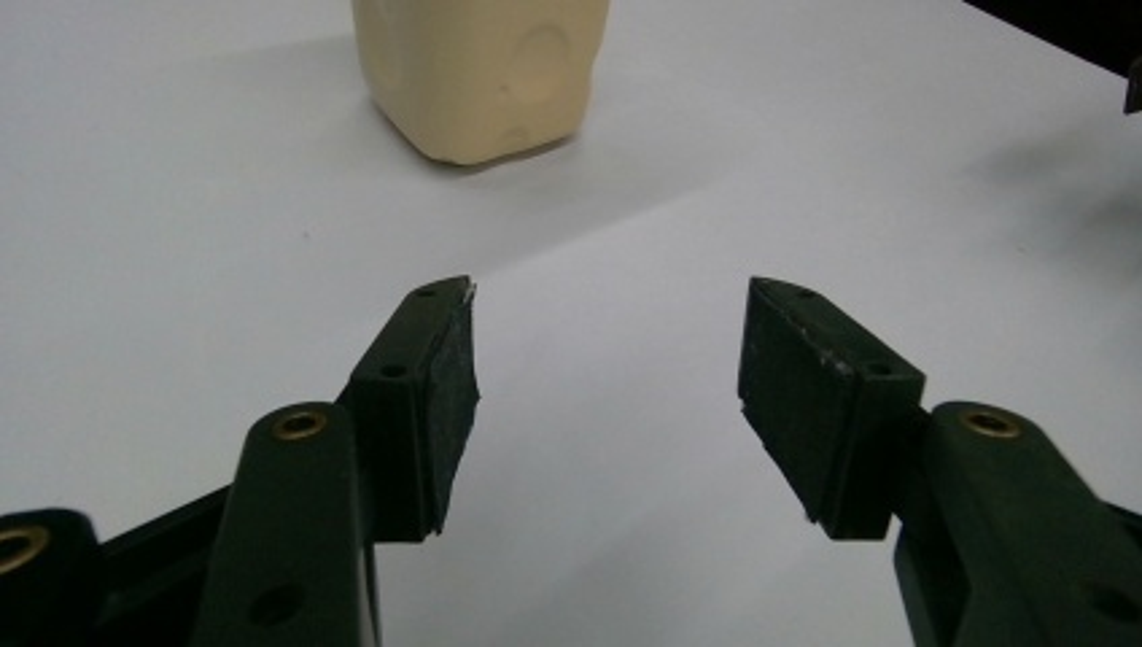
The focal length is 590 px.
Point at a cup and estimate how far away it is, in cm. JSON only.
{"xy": [480, 74], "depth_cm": 20.5}
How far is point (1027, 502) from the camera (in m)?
0.06
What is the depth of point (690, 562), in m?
0.15
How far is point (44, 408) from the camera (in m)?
0.15
